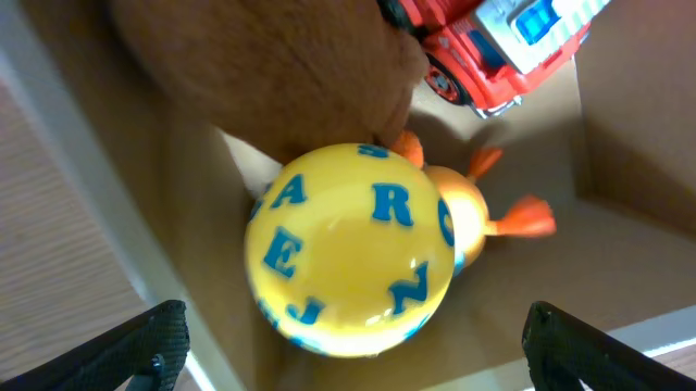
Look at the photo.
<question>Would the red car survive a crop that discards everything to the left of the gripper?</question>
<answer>Yes.</answer>
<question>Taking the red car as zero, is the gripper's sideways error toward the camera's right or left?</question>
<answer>Left.</answer>
